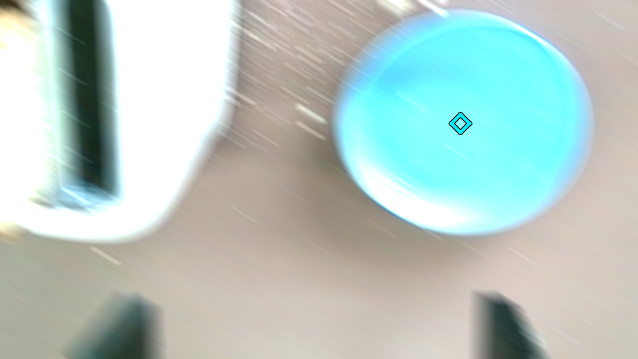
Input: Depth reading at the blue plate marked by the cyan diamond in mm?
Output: 497
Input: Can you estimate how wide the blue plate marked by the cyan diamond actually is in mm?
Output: 196
